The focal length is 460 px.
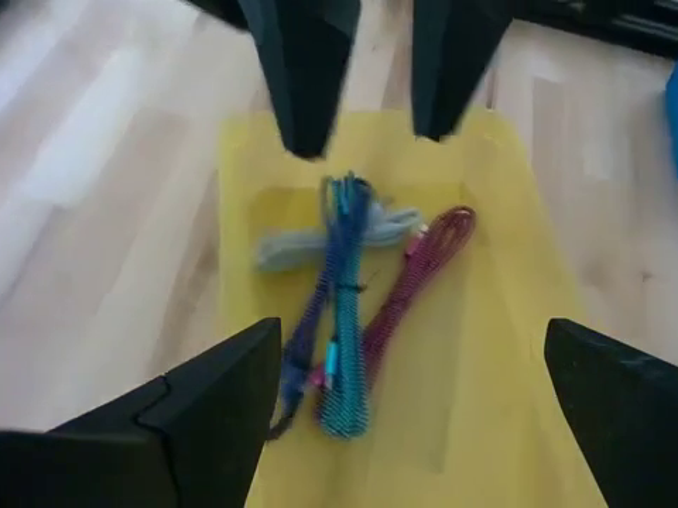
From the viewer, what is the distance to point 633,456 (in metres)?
0.072

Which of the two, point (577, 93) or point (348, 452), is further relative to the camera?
point (577, 93)

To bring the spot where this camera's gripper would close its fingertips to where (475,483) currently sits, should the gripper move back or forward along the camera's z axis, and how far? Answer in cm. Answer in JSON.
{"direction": "forward", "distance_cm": 14.5}

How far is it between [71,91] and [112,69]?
35 mm

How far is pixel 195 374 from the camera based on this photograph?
0.076 m

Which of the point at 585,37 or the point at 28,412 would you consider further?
the point at 585,37

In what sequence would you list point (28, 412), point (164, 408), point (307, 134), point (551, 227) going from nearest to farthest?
point (164, 408), point (307, 134), point (28, 412), point (551, 227)

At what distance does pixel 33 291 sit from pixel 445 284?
26.0cm

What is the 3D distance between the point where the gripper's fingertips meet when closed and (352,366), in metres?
0.141

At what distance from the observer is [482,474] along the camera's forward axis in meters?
0.256

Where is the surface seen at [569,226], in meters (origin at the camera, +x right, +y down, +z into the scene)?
(0.177, -0.021, 0.336)

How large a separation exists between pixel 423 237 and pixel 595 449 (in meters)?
0.225

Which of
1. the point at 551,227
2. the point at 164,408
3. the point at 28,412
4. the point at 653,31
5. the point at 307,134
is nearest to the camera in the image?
the point at 164,408

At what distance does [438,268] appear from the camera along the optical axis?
29.7 cm

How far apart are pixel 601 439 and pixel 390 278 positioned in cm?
23.1

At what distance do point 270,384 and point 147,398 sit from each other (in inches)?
1.25

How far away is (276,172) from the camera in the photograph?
344 mm

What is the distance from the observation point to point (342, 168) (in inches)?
13.74

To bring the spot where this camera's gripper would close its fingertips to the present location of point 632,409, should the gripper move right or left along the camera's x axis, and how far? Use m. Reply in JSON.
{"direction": "right", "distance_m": 0.030}

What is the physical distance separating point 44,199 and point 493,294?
1.019 ft

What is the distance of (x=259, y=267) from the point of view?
0.299m

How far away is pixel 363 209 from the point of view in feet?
0.964

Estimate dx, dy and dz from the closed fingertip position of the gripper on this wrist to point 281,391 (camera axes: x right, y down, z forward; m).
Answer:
(-0.050, 0.057, 0.150)

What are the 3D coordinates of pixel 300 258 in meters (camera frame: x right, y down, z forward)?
(-0.024, 0.003, 0.302)

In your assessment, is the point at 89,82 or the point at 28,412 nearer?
the point at 28,412

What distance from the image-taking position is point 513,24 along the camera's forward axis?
44.4cm

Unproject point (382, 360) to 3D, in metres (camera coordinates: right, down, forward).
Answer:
(0.027, 0.066, 0.281)
